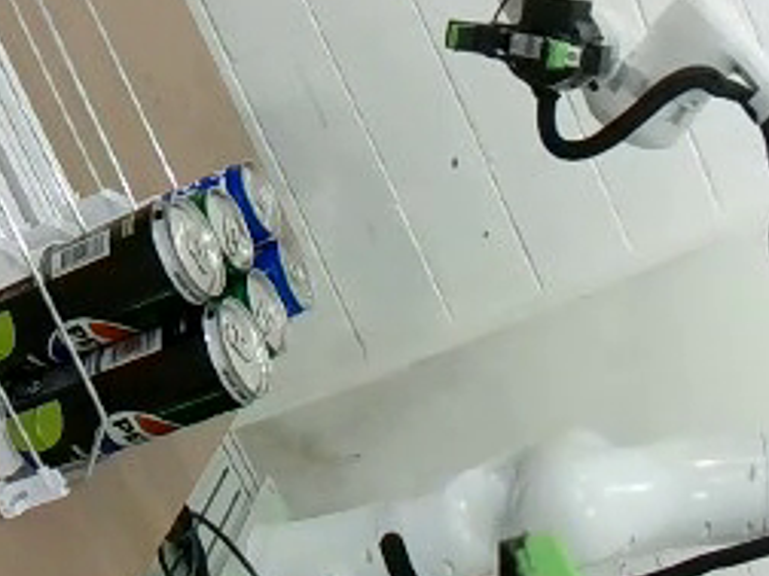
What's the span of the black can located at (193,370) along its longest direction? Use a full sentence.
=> The real-world length of the black can located at (193,370) comes to approximately 0.14 m.
